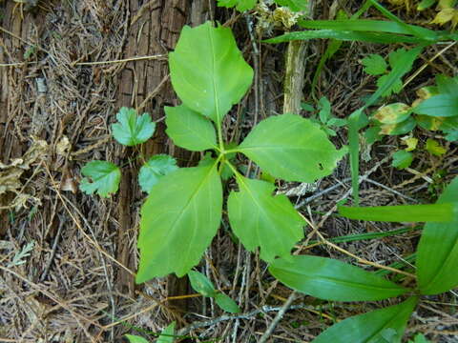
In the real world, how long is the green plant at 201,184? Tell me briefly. I'd guess 19.6 centimetres.
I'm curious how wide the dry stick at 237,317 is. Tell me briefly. roughly 0.4 centimetres
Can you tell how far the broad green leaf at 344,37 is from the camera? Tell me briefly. Around 43.6 centimetres.
